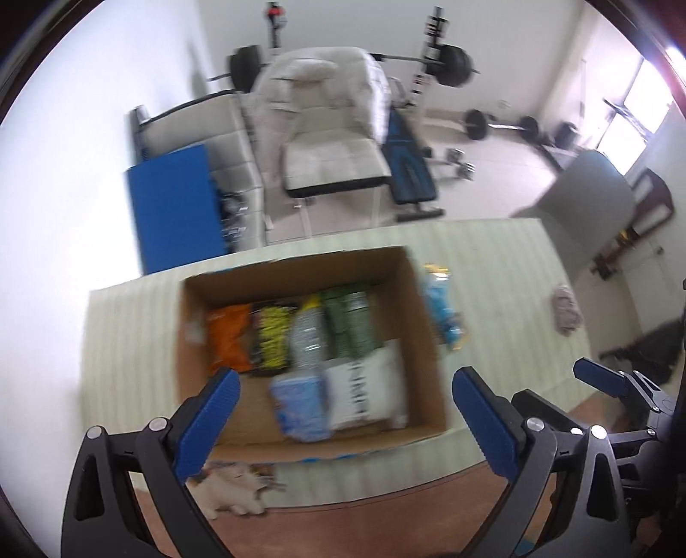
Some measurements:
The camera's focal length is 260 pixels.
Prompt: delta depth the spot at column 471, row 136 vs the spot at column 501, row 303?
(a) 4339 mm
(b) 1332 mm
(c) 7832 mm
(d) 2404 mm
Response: (b) 1332 mm

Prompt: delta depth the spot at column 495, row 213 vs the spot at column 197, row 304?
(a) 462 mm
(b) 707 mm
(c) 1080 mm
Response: (c) 1080 mm

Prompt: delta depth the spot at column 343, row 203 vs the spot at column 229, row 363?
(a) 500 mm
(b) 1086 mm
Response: (b) 1086 mm

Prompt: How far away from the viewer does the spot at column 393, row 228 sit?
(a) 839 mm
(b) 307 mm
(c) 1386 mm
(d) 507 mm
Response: (d) 507 mm

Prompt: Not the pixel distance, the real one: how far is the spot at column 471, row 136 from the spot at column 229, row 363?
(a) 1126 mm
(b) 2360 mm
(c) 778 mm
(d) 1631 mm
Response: (b) 2360 mm

